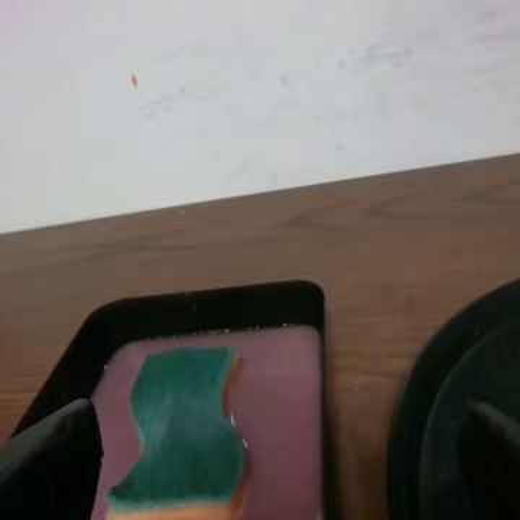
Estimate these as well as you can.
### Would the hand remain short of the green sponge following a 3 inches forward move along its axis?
Yes.

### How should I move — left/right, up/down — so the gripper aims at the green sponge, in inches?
left 1.9, down 5.3

